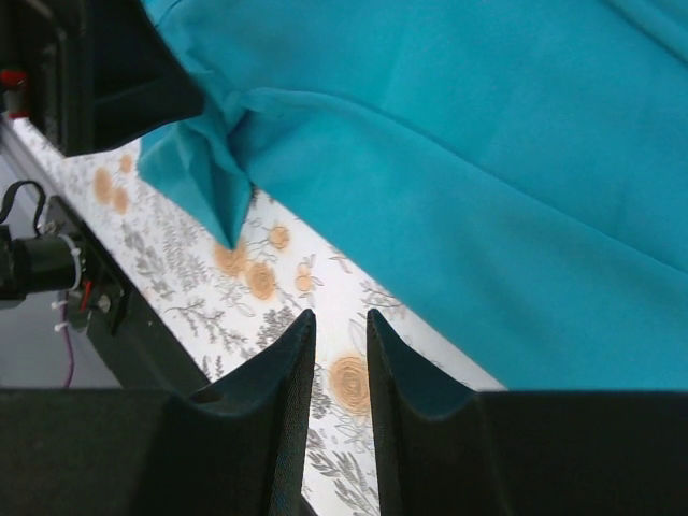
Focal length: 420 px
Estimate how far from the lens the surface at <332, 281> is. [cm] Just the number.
28.3
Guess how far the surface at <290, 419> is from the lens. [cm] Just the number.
8.5
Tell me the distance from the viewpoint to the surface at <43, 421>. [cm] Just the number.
3.2
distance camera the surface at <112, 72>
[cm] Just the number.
17.4
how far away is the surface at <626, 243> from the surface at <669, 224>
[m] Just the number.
0.017
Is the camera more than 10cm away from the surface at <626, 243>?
yes
